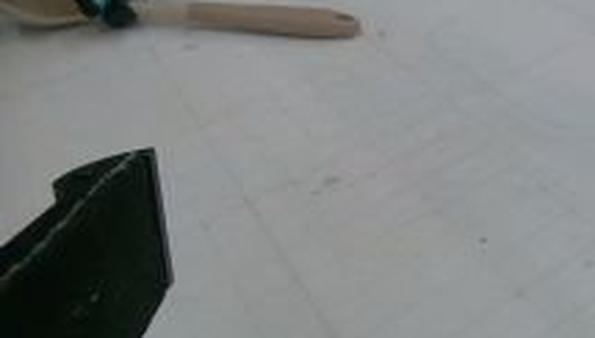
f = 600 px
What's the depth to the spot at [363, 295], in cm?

24.6 cm

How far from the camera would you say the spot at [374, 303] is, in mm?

242 mm

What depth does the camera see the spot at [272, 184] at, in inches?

12.2 in

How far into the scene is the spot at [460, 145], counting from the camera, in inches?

11.9 in

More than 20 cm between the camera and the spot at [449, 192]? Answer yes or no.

Yes

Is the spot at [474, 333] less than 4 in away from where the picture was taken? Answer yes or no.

No

